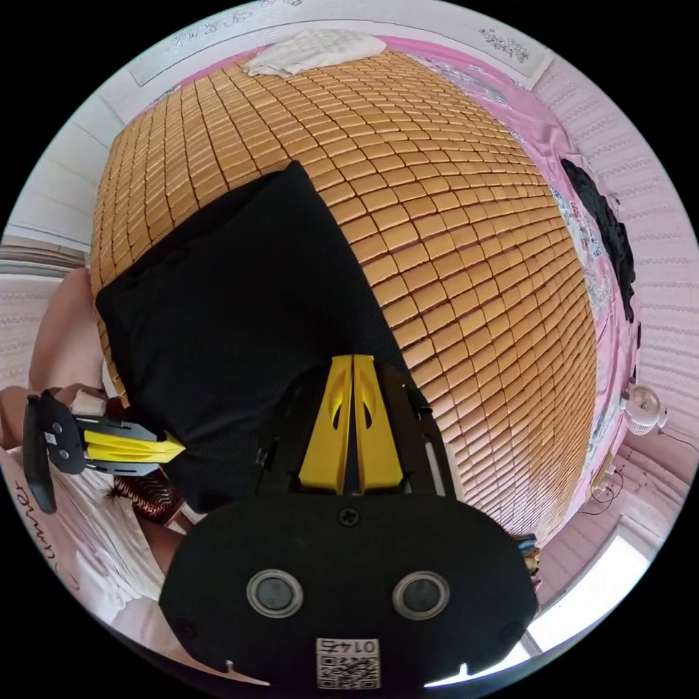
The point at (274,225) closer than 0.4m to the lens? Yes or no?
yes
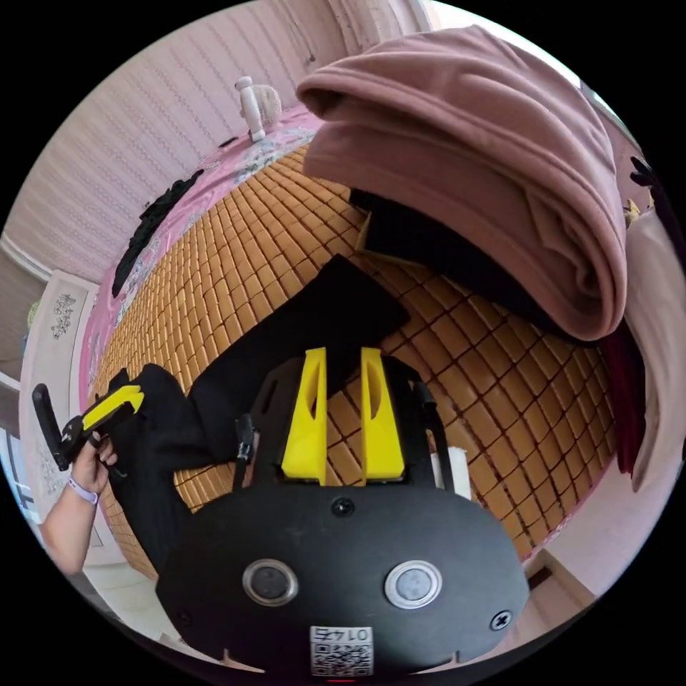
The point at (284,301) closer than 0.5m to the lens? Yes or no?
yes
